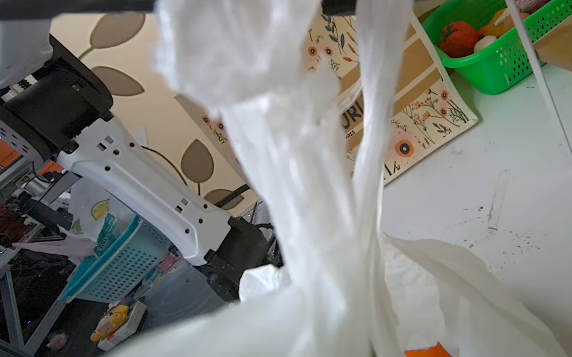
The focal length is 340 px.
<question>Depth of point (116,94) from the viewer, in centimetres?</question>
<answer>72.3 cm.</answer>
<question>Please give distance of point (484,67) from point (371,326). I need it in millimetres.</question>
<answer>506 mm.</answer>
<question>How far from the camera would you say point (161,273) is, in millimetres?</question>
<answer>936 mm.</answer>
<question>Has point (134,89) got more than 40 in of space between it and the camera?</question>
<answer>No.</answer>
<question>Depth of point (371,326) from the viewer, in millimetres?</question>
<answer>73 mm.</answer>
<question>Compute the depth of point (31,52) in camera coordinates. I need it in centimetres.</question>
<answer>33.4 cm.</answer>
